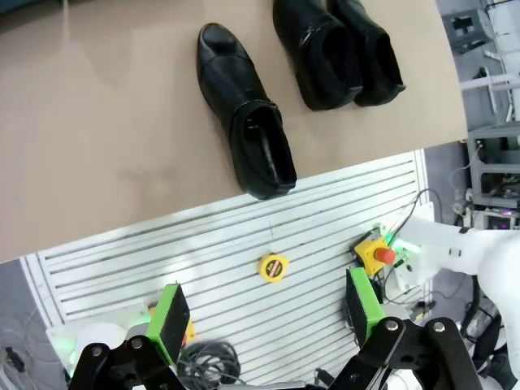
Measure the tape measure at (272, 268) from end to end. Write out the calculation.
Real span ~ 6.1 cm
Endpoints: (268, 280), (277, 254)
Apparent span = sqrt((277 - 268)**2 + (280 - 254)**2) = 28 px
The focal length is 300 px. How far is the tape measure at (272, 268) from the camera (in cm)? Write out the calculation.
Depth = focal length * real span / apparent span = 300 * 6.1 / 28 = 65.4 cm
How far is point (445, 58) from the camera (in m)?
0.699
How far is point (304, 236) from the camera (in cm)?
67.3
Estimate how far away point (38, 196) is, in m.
0.346
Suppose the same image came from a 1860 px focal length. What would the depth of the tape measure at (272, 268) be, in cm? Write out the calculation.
Depth = focal length * real span / apparent span = 1860 * 6.1 / 28 = 405.2 cm
